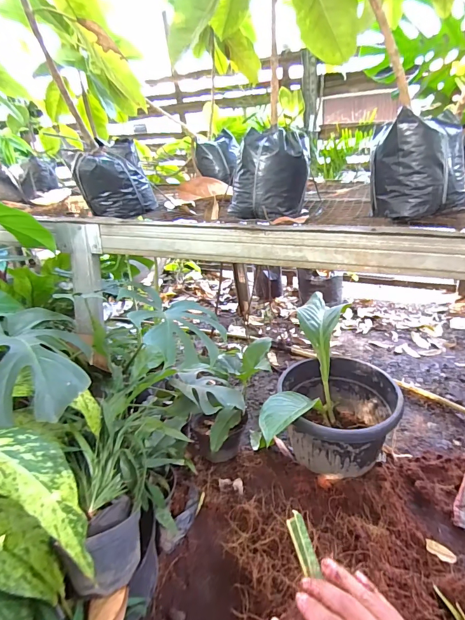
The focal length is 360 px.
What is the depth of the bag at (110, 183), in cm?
98.0
